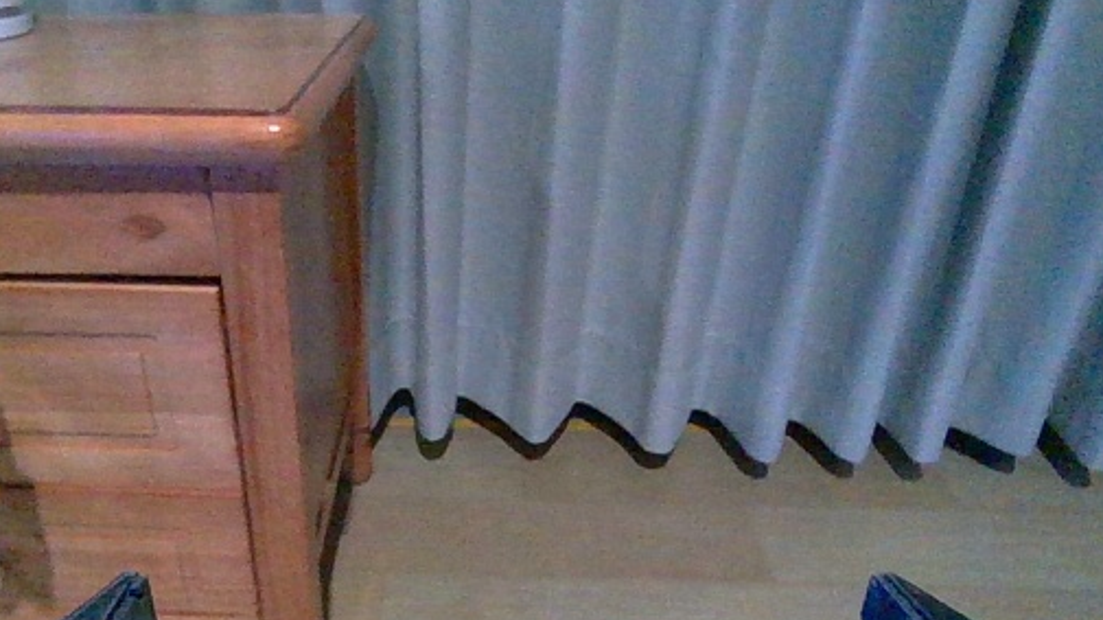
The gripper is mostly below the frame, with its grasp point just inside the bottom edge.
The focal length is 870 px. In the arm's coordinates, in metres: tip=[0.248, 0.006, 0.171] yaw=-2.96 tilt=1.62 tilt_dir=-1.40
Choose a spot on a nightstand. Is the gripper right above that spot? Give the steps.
Nightstand: at (268, 139)
Spot straight below the gripper: below the picture
Gap right in the picture: about -0.091 m
Gap up in the picture: about 0.380 m
Picture right, in the arm's axes = (cos(yaw), sin(yaw)) = (cos(-2.96), sin(-2.96)) = (-0.984, -0.181)
Picture up, in the arm's axes = (-sin(yaw), cos(yaw)) = (0.181, -0.984)
Move = gap right * picture right + gap up * picture up = -0.091 * (-0.984, -0.181) + 0.380 * (0.181, -0.984) = (0.158, -0.357) m
Target = tip + move = (0.248, 0.006) + (0.158, -0.357) = (0.406, -0.351) m
Distance to move = sqrt(0.158^2 + (-0.357)^2) = 0.390 m
Lined up (within 0.02 m)? 0.390 >= 0.02, so no
